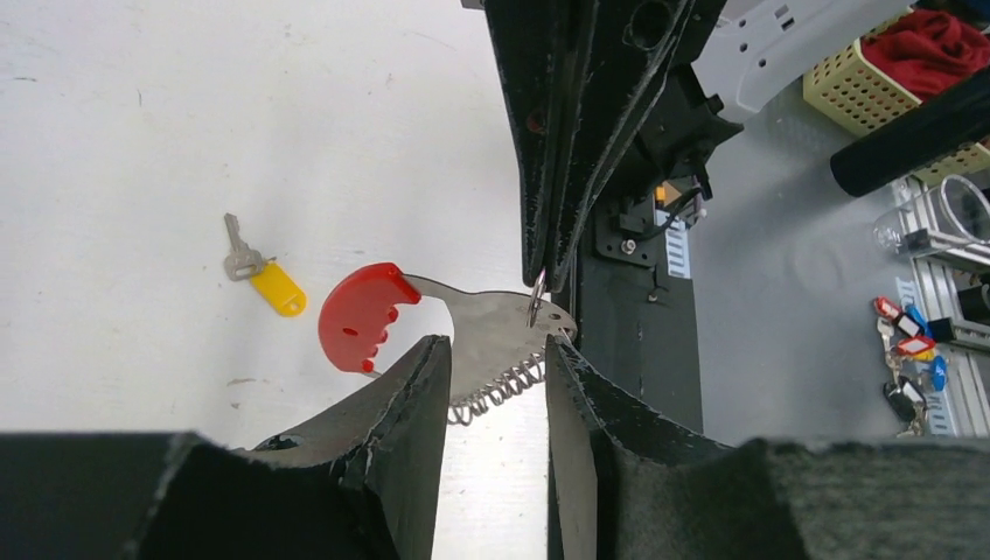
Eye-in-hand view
**Question:** In a straight line, is the key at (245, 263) within 8 inches of where the gripper's fingertips are? Reply YES or NO.
**Answer:** NO

**Question:** what sideways direction should the yellow plastic tag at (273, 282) move in to be centred in the image horizontally?
**Answer:** right

